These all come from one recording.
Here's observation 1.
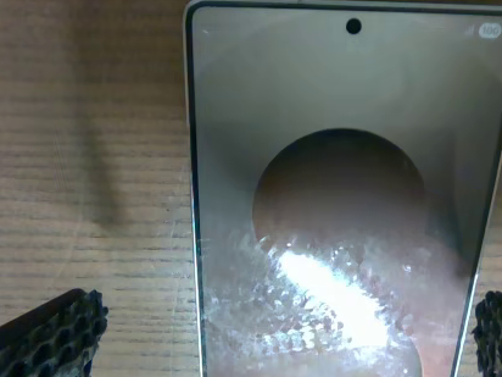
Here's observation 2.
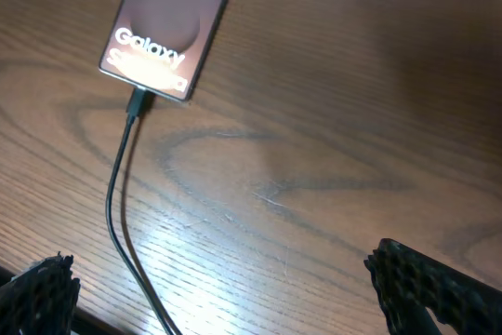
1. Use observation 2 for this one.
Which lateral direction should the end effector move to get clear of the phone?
Right.
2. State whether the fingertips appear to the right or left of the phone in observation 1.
Left.
